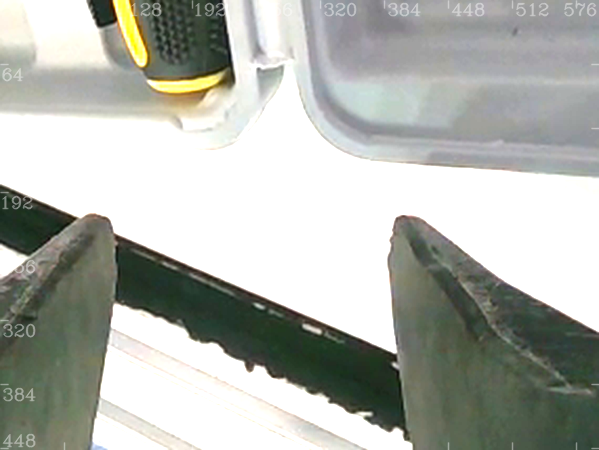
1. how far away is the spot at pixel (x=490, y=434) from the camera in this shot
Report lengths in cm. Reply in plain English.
About 9.0 centimetres from the camera.
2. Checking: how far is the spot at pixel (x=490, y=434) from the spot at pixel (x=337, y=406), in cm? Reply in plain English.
Roughly 12.9 centimetres in a straight line.
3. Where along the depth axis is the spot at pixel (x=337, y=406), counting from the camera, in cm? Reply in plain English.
It's roughly 21.7 centimetres from the lens.
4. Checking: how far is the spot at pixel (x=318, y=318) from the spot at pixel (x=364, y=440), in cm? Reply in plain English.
3.6 centimetres
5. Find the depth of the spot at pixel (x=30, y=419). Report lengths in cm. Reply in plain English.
About 9.4 centimetres.
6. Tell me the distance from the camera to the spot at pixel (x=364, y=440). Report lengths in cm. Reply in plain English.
The camera is 21.8 centimetres from the spot at pixel (x=364, y=440).
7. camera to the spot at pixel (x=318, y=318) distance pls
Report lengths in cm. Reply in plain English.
Close to 20.8 centimetres.
